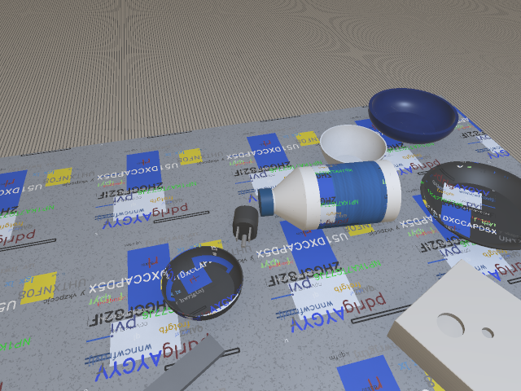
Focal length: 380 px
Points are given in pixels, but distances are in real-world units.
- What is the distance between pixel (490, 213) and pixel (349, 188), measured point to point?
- 0.186 m
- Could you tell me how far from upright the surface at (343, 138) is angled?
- 28°
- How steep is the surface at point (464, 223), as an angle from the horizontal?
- 0°
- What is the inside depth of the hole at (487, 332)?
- 0.004 m
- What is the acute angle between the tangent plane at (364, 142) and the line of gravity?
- 28°
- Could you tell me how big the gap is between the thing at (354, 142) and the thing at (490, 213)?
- 0.051 m
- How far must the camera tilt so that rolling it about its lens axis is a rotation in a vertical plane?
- 44°
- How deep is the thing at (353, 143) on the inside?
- 0.035 m
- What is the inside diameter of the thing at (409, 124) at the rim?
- 0.115 m
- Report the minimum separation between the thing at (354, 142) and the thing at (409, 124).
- 0.037 m
